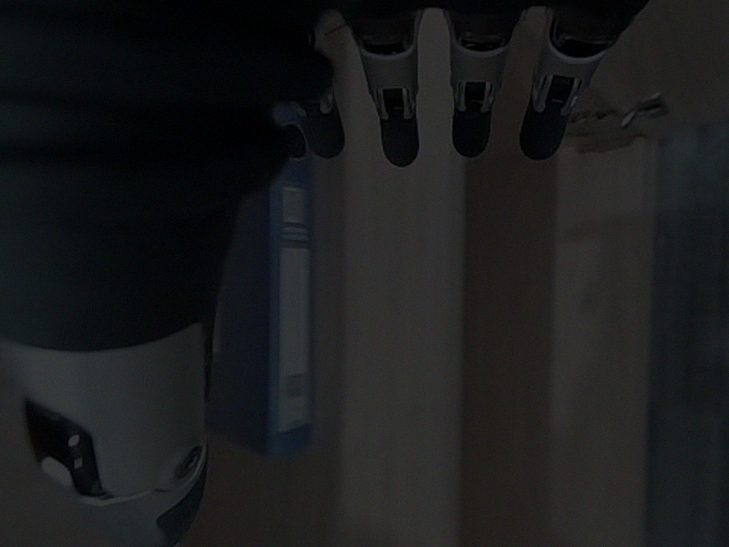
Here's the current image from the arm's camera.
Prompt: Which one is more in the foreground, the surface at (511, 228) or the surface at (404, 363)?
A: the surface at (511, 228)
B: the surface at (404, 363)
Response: B: the surface at (404, 363)

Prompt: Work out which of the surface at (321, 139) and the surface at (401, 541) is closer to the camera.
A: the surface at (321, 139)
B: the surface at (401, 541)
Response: A: the surface at (321, 139)

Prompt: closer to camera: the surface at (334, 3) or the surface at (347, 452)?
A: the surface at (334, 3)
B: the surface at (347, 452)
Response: A: the surface at (334, 3)

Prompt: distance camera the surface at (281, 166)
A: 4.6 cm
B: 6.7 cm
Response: B: 6.7 cm

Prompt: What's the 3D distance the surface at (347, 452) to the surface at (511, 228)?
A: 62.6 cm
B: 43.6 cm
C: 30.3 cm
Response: B: 43.6 cm

